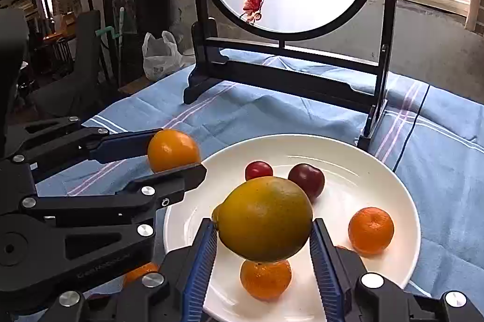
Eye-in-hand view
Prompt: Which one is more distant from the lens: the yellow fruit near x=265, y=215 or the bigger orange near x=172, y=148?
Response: The bigger orange is more distant.

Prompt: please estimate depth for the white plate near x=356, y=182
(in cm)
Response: The camera is 33.0 cm from the white plate near x=356, y=182.

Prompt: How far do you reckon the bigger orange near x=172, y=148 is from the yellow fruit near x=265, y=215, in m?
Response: About 0.091 m.

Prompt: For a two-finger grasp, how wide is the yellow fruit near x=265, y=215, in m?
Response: Approximately 0.038 m.

